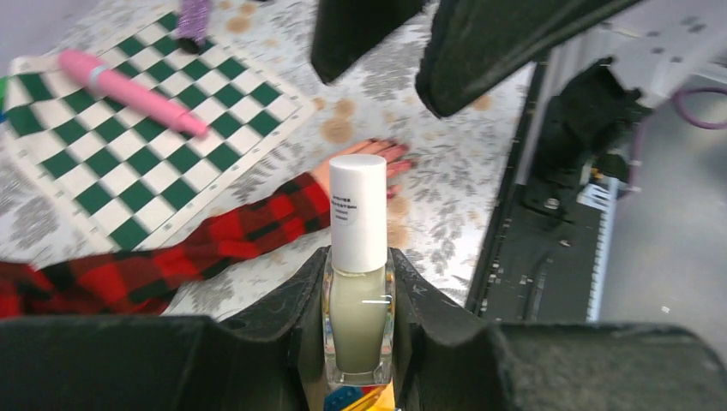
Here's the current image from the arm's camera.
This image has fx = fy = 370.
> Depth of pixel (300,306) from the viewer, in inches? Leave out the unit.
3.4
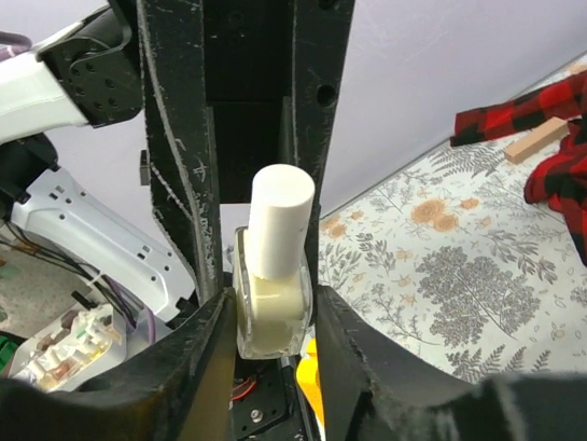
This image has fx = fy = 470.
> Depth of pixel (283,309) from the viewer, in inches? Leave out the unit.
5.2
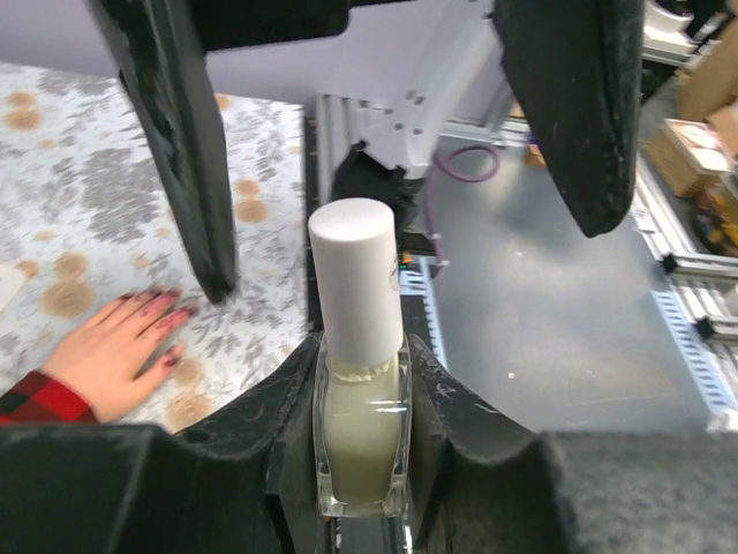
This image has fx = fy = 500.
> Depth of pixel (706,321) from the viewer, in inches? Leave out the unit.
26.1
